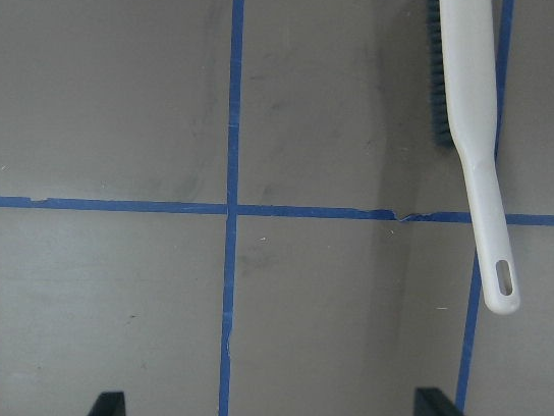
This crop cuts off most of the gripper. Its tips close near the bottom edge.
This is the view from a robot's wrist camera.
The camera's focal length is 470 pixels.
Is the handle @ (496, 262) leftward or rightward of the gripper? Tell me briefly.
Answer: That's right.
Tell me how much farther the gripper must advance to line up with the handle @ (496, 262). Tell me briefly.
Answer: The handle @ (496, 262) is 210 millimeters ahead.
